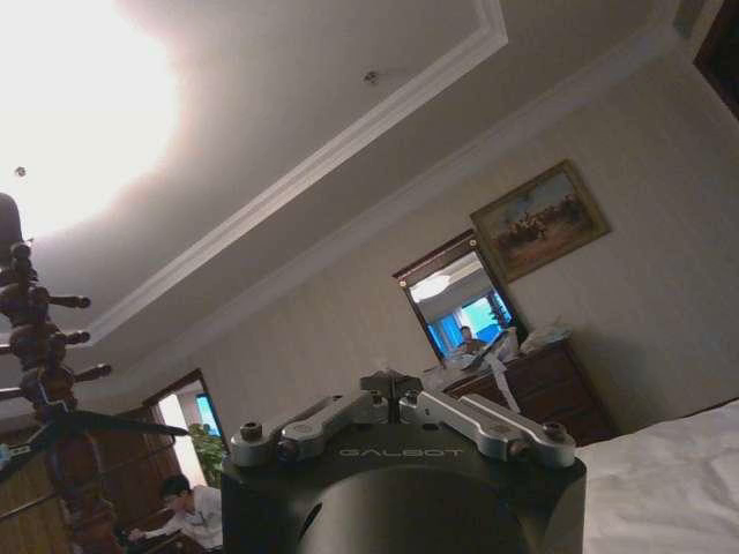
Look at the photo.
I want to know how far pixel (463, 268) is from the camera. About 11.7 feet from the camera.
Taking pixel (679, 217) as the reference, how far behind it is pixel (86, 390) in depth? Around 5.5 feet, I think.
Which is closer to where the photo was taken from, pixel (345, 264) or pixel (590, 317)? Should be pixel (590, 317).
